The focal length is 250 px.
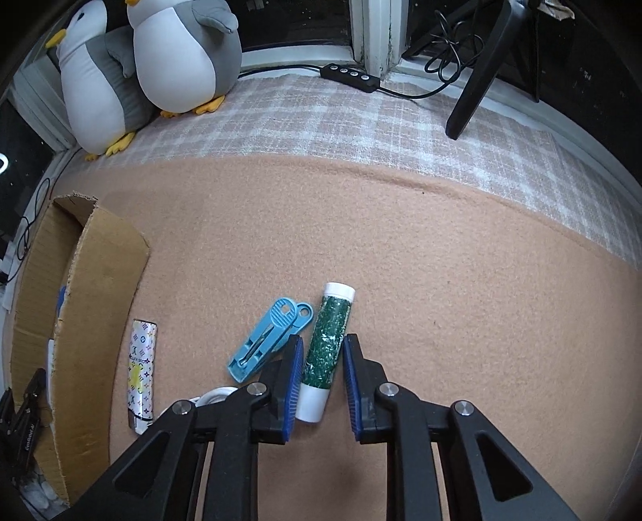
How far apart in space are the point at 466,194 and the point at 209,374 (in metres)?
0.206

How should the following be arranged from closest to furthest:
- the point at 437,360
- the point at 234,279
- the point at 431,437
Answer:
1. the point at 431,437
2. the point at 437,360
3. the point at 234,279

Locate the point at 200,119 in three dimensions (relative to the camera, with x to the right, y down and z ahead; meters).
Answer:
(-0.138, -0.180, 0.212)

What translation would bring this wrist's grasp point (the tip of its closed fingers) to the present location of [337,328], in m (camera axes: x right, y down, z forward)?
(0.006, -0.013, -0.013)

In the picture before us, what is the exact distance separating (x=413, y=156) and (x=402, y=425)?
6.96 inches

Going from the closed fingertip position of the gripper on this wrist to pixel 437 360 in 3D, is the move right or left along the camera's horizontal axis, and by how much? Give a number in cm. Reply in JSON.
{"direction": "right", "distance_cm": 6.2}

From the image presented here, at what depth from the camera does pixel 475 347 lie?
0.389 feet

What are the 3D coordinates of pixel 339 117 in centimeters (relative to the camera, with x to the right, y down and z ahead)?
(1.5, -14.1, 18.4)

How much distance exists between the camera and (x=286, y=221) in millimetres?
153

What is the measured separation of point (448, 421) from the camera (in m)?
0.064

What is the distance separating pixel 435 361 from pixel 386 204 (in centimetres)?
10.0

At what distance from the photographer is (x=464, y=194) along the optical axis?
147 mm

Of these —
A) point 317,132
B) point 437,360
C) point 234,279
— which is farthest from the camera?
point 317,132

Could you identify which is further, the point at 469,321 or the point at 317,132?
the point at 317,132

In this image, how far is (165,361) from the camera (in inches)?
5.26

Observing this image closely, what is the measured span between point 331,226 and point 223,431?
12.4 cm

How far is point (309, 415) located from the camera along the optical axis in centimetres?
10.6

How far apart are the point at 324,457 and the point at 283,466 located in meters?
0.025

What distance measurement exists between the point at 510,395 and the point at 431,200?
5.42 inches

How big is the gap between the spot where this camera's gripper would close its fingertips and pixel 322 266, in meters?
0.045

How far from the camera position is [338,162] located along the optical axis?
0.536 ft

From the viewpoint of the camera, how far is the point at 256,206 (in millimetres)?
159

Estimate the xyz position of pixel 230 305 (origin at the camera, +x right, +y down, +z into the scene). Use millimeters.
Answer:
(-55, 16, 140)

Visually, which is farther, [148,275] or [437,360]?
[148,275]

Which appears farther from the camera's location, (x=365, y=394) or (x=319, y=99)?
(x=319, y=99)

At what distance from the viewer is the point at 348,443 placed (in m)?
0.111

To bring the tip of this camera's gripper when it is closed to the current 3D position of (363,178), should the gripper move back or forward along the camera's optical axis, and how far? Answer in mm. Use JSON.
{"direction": "forward", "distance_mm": 28}
